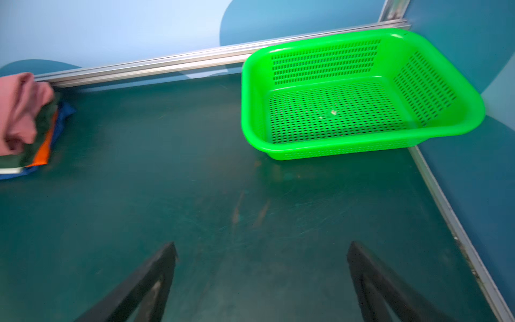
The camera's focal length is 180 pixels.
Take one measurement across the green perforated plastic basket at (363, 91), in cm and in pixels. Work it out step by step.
Real size ≈ 36.8 cm
Edges: (242, 104), (466, 80)
Size in pixels = √((466 - 242)² + (104 - 80)²) = 225 px
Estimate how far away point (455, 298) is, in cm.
23.8
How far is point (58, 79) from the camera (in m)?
0.500
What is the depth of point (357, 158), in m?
0.353
